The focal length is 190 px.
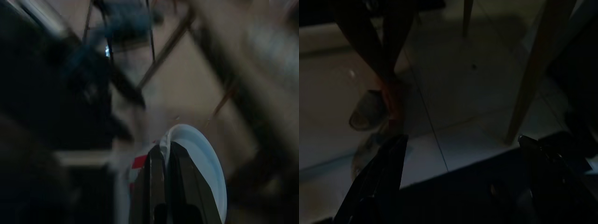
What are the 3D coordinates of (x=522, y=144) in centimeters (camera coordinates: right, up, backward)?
(4.2, -2.0, -11.2)

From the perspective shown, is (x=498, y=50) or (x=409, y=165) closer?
(x=409, y=165)

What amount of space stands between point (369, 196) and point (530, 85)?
1.378 feet

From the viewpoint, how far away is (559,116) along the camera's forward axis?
0.79 m

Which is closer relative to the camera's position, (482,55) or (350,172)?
(350,172)

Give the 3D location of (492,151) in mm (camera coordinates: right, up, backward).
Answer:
(150, -139, -677)

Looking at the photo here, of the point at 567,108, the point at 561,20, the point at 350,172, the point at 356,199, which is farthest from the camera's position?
the point at 567,108

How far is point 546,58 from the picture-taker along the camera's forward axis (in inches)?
13.97

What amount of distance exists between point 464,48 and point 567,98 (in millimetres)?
506

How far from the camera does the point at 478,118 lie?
74.5 centimetres

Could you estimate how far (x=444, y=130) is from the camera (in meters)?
0.70

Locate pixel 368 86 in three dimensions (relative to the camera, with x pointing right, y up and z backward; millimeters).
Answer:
(-328, 102, -757)

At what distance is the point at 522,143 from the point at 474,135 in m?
0.60

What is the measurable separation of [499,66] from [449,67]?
0.23m

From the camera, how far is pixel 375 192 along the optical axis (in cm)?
6.9

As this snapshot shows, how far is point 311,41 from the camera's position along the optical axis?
2.768 feet

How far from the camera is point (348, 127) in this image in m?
0.66

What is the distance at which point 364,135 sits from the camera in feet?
2.15

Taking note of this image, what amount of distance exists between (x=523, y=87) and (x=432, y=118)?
375 millimetres

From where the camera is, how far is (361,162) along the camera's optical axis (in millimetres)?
591

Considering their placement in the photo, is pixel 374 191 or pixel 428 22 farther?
pixel 428 22

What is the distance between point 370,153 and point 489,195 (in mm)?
395

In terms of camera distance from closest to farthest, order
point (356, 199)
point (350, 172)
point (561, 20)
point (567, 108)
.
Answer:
point (356, 199), point (561, 20), point (350, 172), point (567, 108)
